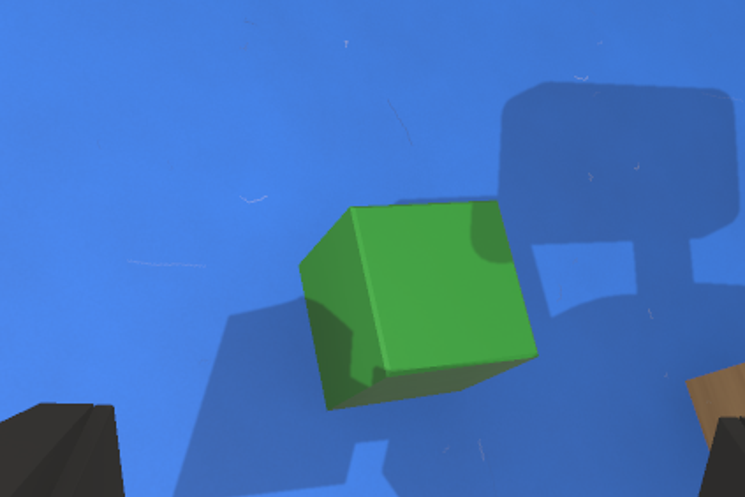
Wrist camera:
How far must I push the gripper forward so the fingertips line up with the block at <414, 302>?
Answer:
~6.6 centimetres.
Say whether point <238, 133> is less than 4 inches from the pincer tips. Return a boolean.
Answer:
False
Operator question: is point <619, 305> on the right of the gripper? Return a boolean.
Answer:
True
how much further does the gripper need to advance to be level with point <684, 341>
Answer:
~12.6 centimetres.
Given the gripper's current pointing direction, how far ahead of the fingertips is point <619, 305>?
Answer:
~12.7 centimetres.
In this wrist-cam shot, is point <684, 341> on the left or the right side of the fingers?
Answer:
Right.
